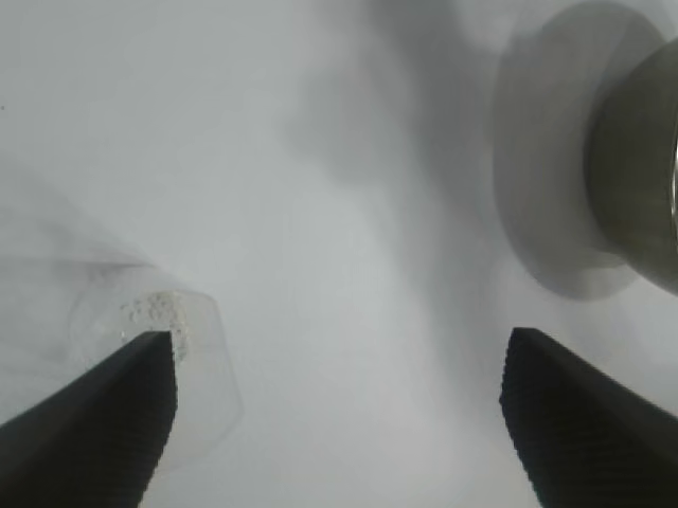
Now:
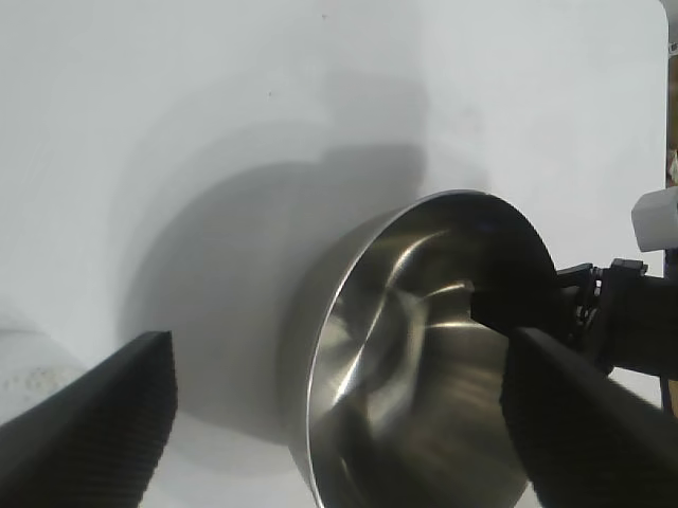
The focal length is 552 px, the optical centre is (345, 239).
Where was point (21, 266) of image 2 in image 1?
[124, 200]
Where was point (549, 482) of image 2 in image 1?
on the gripper
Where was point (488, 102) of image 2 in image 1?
out of view
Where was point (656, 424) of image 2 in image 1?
on the gripper
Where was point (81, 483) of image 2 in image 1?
on the gripper
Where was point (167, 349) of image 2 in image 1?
on the gripper
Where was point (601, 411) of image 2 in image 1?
on the gripper
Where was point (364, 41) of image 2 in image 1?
out of view
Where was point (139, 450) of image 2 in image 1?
on the gripper
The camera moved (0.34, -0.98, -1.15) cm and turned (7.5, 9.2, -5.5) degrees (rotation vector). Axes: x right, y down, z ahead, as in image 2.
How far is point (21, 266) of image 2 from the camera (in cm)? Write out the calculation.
In image 1: (124, 200)
Lens distortion: small
With the camera's turn undone = (124, 200) rotated by (-7.5, -9.2, 5.5) degrees = (16, 245)
Disparity in y = 245 − 266 = -21 px
Pixels from centre = 245 − 239 = 6 px
Depth = (focal length × move down − pixels from centre × move ahead) ÷ disparity = (552 × (-0.98) − 6 × (-1.15)) ÷ (-21) = (-540.96 − (-6.9)) ÷ (-21) = -534.06 ÷ (-21) = 25.4 cm
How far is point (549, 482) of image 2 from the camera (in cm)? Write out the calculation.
In image 1: it moves with the camera, so can't triangulate
Depth ≈ 10.4 cm
